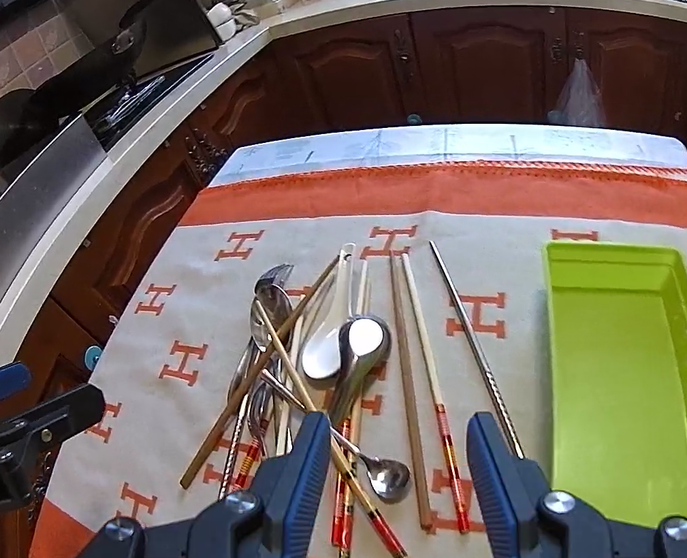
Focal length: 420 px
How far from the camera would you say the single thin steel chopstick at (475, 343) is? Tell me briefly.
Answer: Maybe 29.4 centimetres.
Kindly provide the distance between the long lime-green plastic tray at (635, 390) and the single thin steel chopstick at (475, 343). Tell me briefly.
Answer: It's about 12.6 centimetres.
quick check: the long lime-green plastic tray at (635, 390) or the white ceramic soup spoon at (322, 356) closer to cam? Tell me briefly.
Answer: Closer: the long lime-green plastic tray
Which one is more distant from the lens: the spot at (646, 471) or the spot at (132, 79)? Tell me briefly.
Answer: The spot at (132, 79).
Is the spot at (288, 353) in front of the spot at (347, 214), as seen from the camera?
Answer: Yes
Depth estimate for the spot at (52, 365), please. Tell me briefly.
Answer: Somewhere near 45.4 centimetres.
How far away from the viewer does the spot at (80, 541) sit? Tell me briefly.
Answer: The depth is 26.9 centimetres.
Tell me if the spot at (592, 427) is nearer to the camera than 16 centimetres.
Answer: No
